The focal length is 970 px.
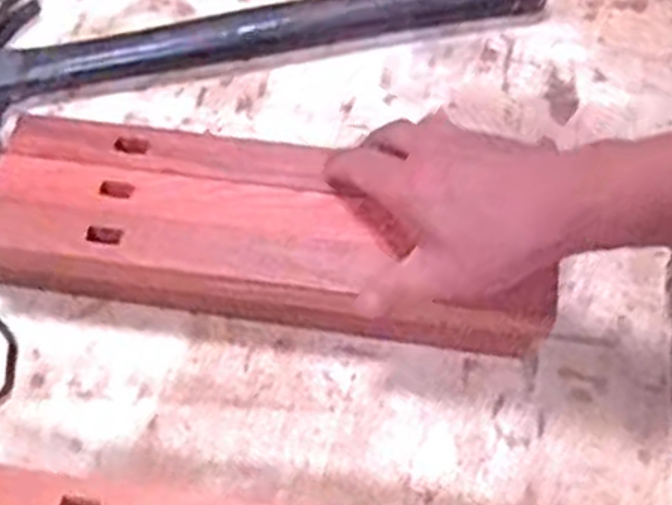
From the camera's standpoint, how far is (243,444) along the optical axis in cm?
54.6

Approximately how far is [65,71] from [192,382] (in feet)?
0.77

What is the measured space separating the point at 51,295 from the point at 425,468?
248mm

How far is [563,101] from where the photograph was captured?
64.6 centimetres

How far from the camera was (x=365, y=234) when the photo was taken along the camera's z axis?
53.4 cm

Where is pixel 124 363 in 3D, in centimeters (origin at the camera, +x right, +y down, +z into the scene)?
(-12.5, 6.6, 57.2)

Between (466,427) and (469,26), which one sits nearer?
(466,427)

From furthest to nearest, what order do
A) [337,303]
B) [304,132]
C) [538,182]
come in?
[304,132] > [337,303] > [538,182]

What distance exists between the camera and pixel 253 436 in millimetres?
548

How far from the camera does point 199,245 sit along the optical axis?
535 millimetres

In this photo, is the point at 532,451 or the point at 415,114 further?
the point at 415,114

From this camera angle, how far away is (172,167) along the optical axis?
564mm

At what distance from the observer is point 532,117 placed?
645 millimetres

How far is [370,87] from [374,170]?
151 mm

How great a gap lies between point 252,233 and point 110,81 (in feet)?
0.64

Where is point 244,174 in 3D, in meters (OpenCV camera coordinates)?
(-0.053, -0.045, 0.558)

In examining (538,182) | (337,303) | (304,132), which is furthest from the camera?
(304,132)

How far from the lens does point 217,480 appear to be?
535 mm

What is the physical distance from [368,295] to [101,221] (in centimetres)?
16.3

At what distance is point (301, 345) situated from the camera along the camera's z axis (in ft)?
1.88

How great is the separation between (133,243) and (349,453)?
0.17 meters

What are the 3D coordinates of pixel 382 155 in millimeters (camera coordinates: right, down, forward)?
(25, -52, 519)

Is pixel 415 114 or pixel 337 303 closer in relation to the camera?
pixel 337 303
